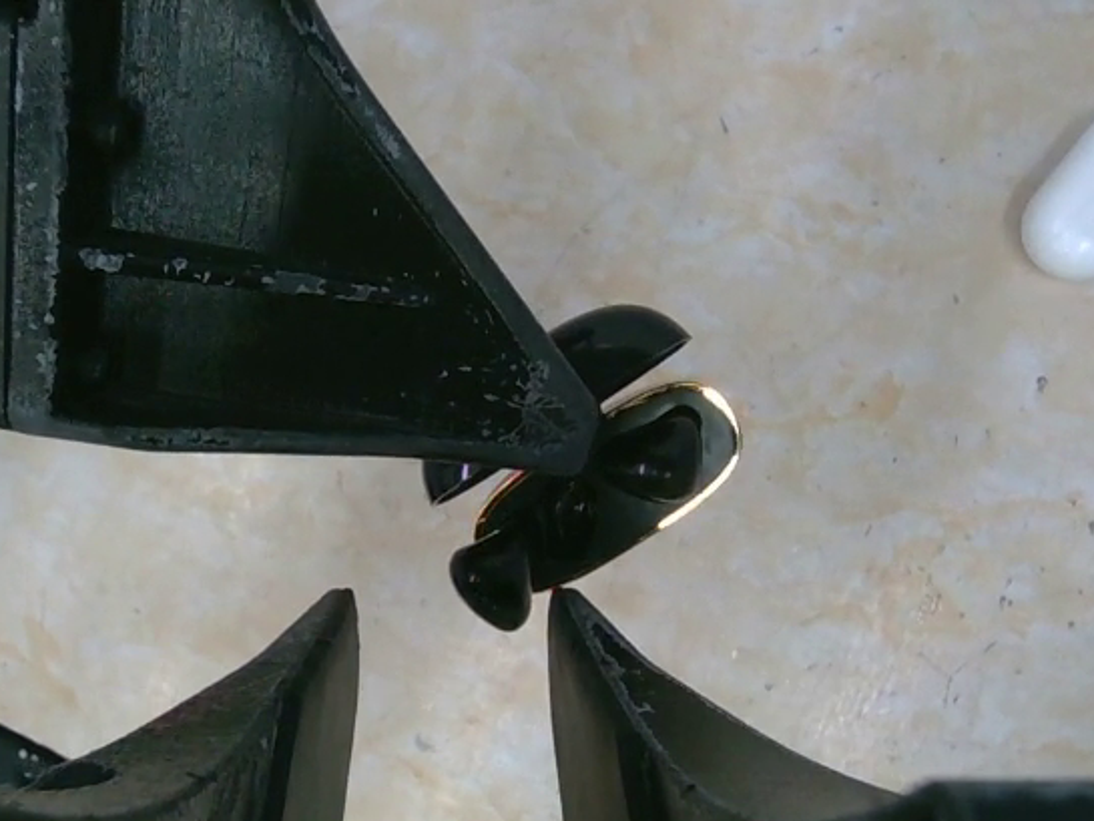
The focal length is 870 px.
Prompt: The small dark rounded earbud seen at <490, 563> — depth? Give it in m. Return JSON.
Response: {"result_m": 0.153}

Prompt: In the real world, how wide is the small dark rounded earbud seen at <490, 563>? Give it in m. Return JSON.
Response: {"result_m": 0.013}

